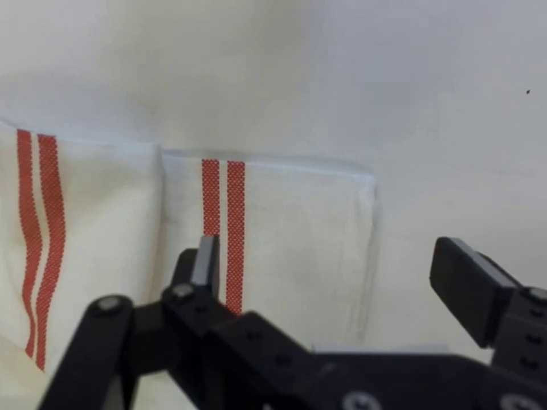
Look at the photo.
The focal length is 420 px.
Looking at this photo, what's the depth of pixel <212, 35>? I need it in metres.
Roughly 0.223 m from the viewpoint.

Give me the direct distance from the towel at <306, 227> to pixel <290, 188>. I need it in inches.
About 1.0 in.

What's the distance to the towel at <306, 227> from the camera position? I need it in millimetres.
The towel at <306, 227> sits about 237 mm away.

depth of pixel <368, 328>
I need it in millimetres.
Estimated at 248 mm.

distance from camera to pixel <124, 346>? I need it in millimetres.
92 mm or so.

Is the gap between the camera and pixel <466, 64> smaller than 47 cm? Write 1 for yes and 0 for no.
1

